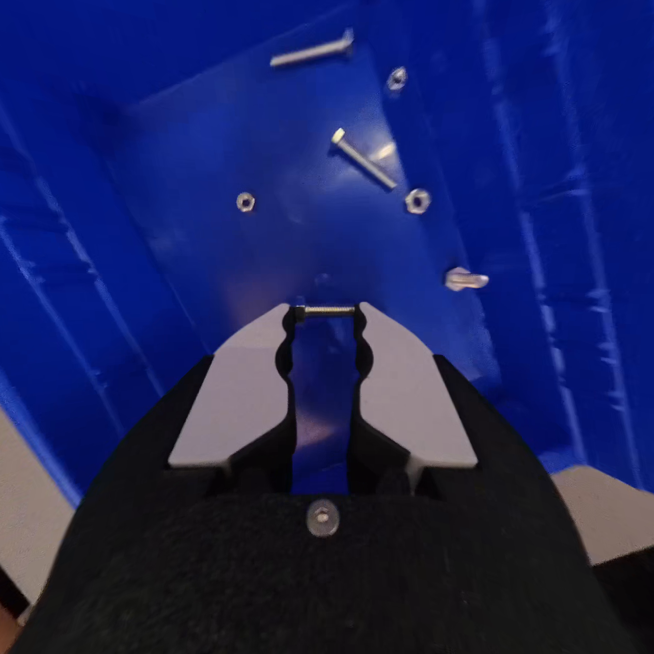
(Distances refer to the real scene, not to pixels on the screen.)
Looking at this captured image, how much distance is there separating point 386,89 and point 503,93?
70mm

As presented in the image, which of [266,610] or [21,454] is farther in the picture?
[21,454]

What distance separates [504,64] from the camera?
107 mm

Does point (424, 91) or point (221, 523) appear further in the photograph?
point (424, 91)

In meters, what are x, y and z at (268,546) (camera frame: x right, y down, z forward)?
(-0.010, 0.036, 0.045)

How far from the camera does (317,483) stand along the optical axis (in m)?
0.203

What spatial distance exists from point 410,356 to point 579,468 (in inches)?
8.96

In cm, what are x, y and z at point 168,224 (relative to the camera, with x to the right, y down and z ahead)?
(-9.8, -6.4, 17.0)

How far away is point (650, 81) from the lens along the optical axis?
0.074 m

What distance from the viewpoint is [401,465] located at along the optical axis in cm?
6.4

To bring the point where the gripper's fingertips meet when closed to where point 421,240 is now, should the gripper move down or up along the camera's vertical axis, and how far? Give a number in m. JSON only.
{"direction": "up", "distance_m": 0.045}

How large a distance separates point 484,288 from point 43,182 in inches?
9.12

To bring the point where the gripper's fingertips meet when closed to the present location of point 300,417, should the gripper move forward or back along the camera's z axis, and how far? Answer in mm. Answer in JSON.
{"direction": "forward", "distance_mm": 56}

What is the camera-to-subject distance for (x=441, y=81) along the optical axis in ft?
0.455

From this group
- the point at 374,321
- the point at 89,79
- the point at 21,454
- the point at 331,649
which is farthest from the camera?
the point at 21,454

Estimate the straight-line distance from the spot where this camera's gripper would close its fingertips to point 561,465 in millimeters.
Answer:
159

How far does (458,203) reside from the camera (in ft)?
0.530

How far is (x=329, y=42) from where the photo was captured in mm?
151

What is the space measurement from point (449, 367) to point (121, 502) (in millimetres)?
90

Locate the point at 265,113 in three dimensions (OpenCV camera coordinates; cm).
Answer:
(-3.6, -12.3, 15.8)

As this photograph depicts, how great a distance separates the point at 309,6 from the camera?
0.140 meters

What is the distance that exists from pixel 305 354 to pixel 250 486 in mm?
133

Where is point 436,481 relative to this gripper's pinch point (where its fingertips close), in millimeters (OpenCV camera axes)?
(24, 43, -85)

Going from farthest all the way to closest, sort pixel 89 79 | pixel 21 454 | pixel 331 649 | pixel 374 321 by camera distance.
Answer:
1. pixel 21 454
2. pixel 89 79
3. pixel 374 321
4. pixel 331 649

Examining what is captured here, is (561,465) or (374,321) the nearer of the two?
(374,321)

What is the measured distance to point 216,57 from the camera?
147mm

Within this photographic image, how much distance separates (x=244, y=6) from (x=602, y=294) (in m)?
0.202
